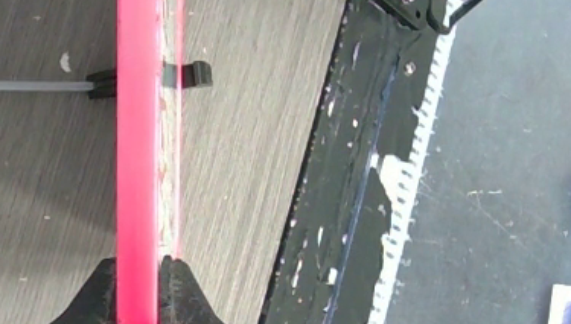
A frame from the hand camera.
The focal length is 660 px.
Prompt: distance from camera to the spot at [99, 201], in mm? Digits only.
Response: 355

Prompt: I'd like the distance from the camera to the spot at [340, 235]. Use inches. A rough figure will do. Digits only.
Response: 20

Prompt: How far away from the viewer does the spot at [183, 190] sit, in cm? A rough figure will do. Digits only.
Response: 40

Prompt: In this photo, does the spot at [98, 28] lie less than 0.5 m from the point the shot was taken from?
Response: yep

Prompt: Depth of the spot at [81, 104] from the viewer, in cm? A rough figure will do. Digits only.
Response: 35

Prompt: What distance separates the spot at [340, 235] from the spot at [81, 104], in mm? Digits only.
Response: 232

